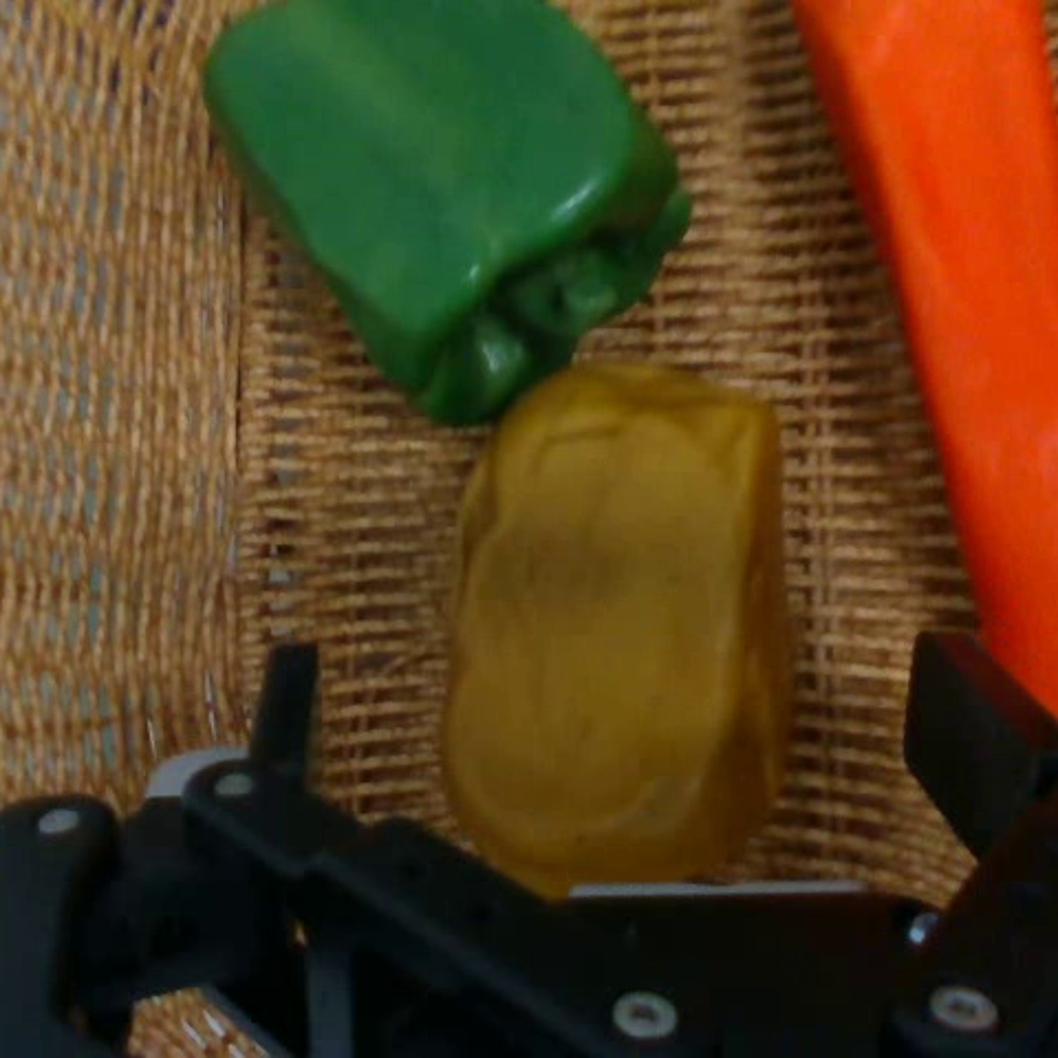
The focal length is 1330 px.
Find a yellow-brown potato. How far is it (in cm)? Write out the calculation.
Location: (616, 737)
Edge pixels: (455, 630), (787, 630)
Size in pixels = 787 − 455 = 332 px
Actual size ≈ 5.4 cm
Depth = focal length × actual size ÷ size in pixels = 1330 × 5.4 ÷ 332 = 21.6 cm
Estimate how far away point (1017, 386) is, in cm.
21.6
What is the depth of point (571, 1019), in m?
0.093
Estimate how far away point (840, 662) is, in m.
0.246
